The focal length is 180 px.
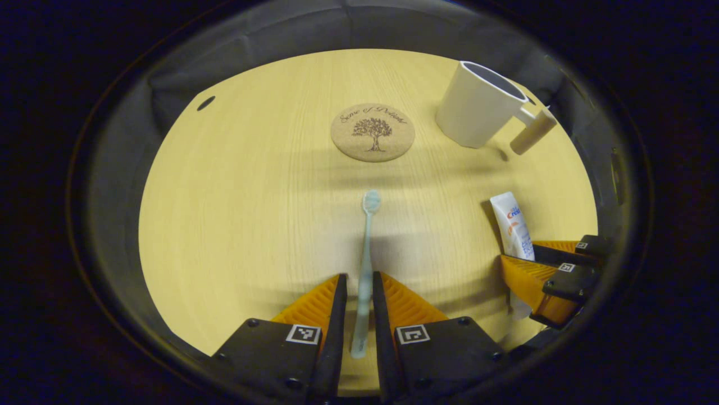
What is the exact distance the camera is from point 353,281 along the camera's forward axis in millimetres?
146

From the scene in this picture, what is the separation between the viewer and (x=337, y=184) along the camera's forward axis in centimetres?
16.6

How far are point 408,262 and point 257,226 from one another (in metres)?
0.150

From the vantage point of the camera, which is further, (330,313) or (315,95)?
(315,95)

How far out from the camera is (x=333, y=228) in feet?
0.516

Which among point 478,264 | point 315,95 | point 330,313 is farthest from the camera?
point 315,95

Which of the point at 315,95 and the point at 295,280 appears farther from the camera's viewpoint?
the point at 315,95

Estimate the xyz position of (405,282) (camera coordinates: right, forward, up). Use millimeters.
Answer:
(42, 146, -76)

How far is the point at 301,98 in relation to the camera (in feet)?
0.647

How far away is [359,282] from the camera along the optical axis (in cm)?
14.0

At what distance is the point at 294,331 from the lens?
0.196 ft

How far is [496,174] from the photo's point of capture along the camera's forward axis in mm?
167

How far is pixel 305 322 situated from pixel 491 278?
18.7 centimetres

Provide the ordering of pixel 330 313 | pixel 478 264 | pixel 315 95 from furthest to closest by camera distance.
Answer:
pixel 315 95 → pixel 478 264 → pixel 330 313

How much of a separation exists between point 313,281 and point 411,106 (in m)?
0.253

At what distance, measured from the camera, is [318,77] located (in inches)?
8.26

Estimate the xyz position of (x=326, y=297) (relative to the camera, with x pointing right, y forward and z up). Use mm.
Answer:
(-22, 103, -66)

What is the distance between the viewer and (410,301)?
0.094 m

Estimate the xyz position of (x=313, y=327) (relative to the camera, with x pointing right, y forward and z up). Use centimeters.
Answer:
(-2.1, 6.5, -6.3)

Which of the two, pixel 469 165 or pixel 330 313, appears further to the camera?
pixel 469 165

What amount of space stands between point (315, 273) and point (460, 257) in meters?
0.138

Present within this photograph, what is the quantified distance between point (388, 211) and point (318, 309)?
109 millimetres

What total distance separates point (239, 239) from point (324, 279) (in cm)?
10.1
